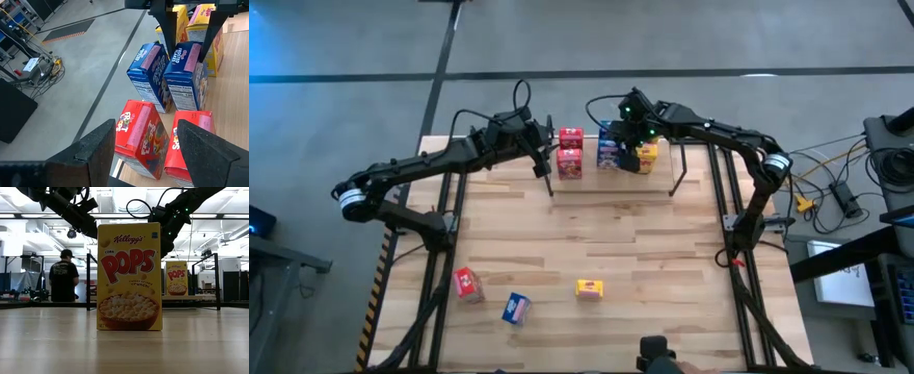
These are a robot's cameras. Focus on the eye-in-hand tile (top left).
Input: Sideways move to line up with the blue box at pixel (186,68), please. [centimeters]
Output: Right by 6.3 cm
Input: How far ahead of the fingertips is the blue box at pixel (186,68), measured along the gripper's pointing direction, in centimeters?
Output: About 13.4 cm
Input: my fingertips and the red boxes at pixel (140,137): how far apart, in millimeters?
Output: About 99 mm
